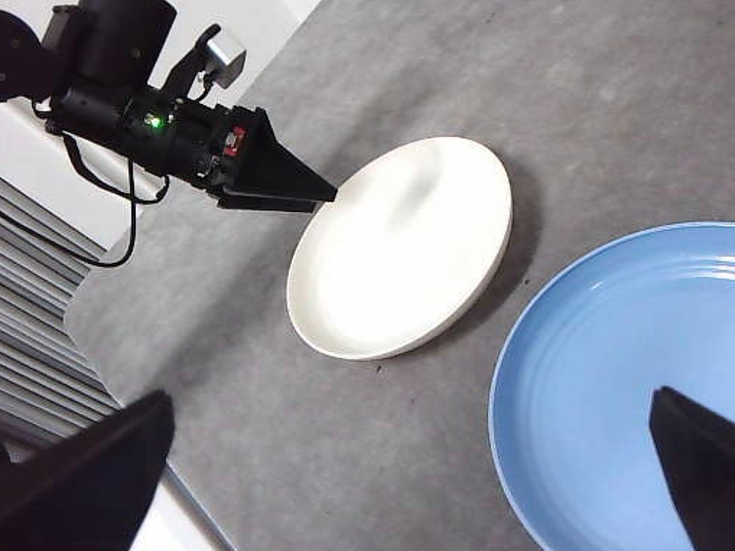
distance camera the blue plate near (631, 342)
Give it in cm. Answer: 35.6 centimeters
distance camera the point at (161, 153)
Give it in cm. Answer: 43.6 centimeters
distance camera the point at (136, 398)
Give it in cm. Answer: 61.6 centimeters
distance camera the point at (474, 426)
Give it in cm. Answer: 39.4 centimeters
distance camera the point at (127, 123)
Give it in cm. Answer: 43.0 centimeters
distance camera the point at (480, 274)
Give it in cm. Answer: 44.5 centimeters
